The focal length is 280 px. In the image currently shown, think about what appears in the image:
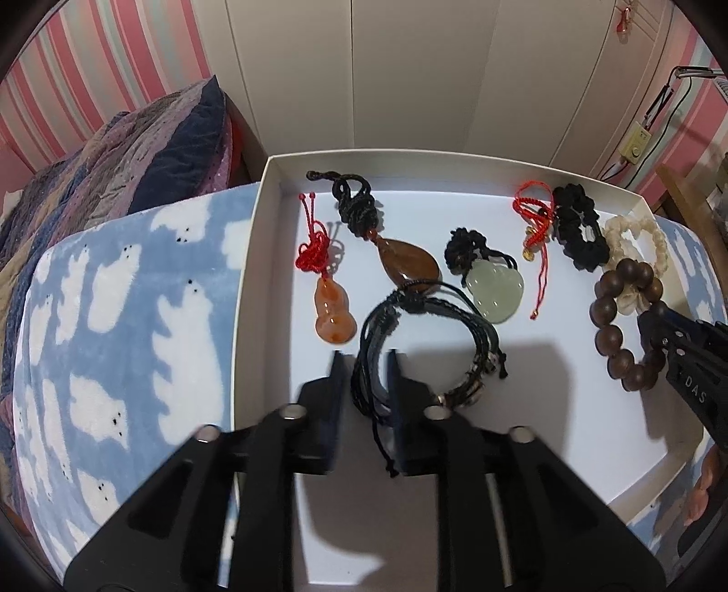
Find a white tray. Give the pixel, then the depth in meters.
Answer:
(255, 255), 0.125 meters

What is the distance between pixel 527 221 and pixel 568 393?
0.388 ft

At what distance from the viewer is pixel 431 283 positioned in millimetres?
140

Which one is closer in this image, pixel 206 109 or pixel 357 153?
pixel 357 153

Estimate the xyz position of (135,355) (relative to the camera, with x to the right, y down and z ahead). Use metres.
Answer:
(-0.140, 0.040, 0.127)

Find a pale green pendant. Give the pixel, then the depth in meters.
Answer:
[494, 291], 0.139 meters

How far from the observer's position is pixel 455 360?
13.4 cm

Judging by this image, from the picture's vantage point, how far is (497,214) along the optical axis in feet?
0.562

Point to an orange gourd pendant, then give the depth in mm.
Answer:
[332,309], 137 mm

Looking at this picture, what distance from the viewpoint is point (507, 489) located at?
2.12 inches

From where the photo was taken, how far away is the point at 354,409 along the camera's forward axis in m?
0.124

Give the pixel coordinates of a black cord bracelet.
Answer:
(432, 337)

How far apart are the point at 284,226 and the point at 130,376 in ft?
0.446

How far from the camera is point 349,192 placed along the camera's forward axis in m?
0.151

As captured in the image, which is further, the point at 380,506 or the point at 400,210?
the point at 400,210

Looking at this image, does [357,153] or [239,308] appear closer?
[239,308]

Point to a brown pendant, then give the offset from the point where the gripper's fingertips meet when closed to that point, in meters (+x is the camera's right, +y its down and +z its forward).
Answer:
(410, 264), offset (0.024, -0.048, 0.012)

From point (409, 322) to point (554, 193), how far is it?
14.8 cm

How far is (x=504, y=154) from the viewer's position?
89.7cm

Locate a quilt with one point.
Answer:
[114, 155]

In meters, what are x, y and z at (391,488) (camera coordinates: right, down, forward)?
(0.013, 0.093, 0.108)

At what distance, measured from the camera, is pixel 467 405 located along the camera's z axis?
0.123m

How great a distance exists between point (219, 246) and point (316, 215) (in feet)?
0.211
